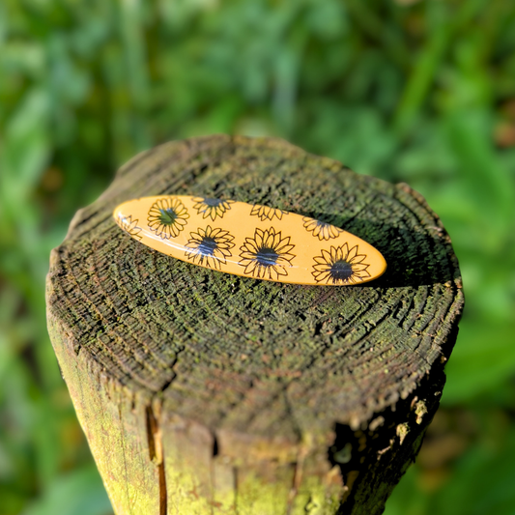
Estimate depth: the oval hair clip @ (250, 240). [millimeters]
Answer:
257 mm
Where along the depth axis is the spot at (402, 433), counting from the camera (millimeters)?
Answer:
222 mm
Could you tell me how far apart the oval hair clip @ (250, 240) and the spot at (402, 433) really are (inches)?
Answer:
2.7 in
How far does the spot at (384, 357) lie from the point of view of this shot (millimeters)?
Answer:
230 mm
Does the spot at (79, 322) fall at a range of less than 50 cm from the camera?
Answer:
yes
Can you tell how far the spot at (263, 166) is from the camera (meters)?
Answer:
0.299 m
